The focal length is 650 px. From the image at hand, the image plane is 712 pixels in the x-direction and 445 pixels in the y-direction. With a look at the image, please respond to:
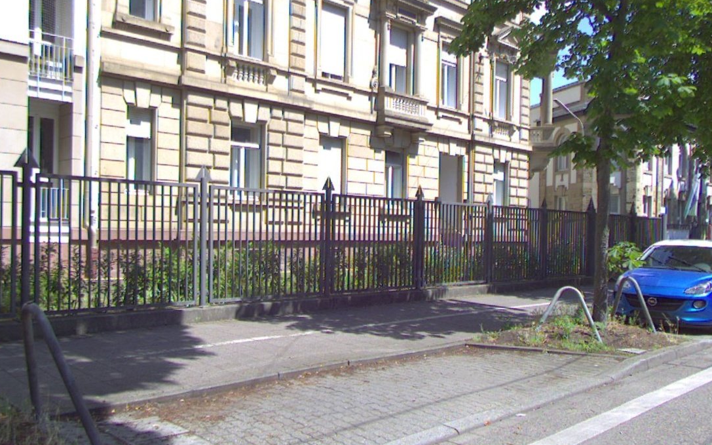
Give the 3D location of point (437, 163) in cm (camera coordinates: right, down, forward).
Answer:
(285, -199, 2328)

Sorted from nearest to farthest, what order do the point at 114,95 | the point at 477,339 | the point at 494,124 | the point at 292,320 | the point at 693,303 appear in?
the point at 477,339 → the point at 292,320 → the point at 693,303 → the point at 114,95 → the point at 494,124

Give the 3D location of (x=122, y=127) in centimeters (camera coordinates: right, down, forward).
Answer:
(-537, -210, 1464)

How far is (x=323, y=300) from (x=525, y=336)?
3560 mm

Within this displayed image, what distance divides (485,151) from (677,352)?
55.5ft

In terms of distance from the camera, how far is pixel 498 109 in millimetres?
26281

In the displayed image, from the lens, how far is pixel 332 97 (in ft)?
64.0

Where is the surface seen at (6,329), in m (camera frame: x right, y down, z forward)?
(-4.09, 1.21, 7.29)

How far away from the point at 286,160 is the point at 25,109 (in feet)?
22.4

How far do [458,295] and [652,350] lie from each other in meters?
5.54

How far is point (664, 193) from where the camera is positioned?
38732mm

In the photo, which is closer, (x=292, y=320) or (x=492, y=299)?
(x=292, y=320)

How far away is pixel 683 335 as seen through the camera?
389 inches

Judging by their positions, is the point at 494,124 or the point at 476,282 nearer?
the point at 476,282

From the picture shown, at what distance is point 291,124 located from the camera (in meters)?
18.1

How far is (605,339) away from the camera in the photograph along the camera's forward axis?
873cm

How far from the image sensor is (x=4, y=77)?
12748 millimetres

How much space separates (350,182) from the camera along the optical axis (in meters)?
20.1

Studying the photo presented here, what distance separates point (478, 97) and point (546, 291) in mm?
11228

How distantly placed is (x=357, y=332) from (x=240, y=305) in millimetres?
1984

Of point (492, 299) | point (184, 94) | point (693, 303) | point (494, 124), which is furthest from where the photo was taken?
point (494, 124)

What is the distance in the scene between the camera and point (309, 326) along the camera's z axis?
925cm

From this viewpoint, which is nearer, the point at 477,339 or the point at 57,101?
the point at 477,339
